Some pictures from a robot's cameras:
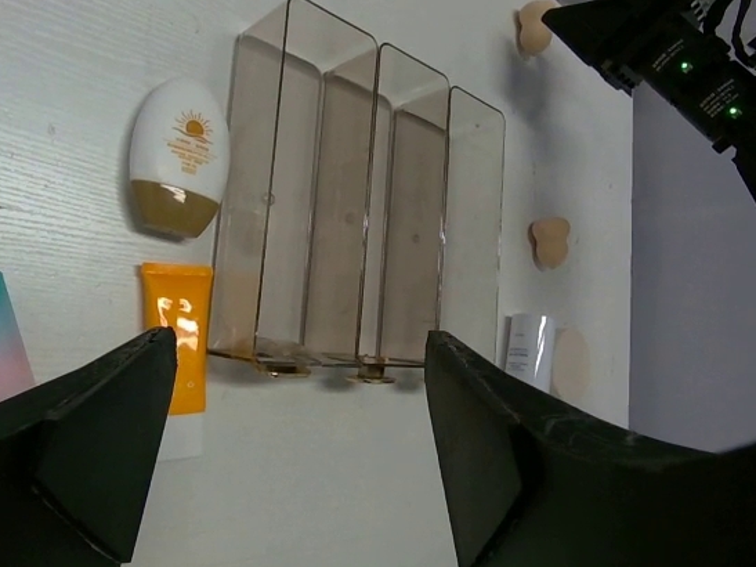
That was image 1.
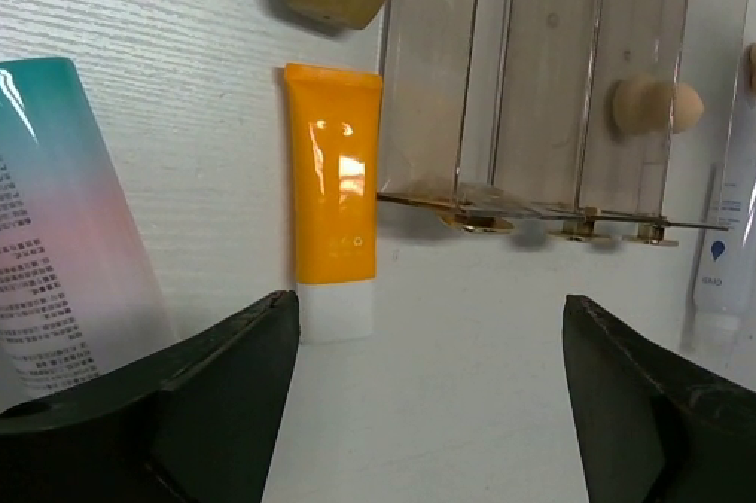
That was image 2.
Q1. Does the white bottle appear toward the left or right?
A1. Right

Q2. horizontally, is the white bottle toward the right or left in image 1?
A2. Left

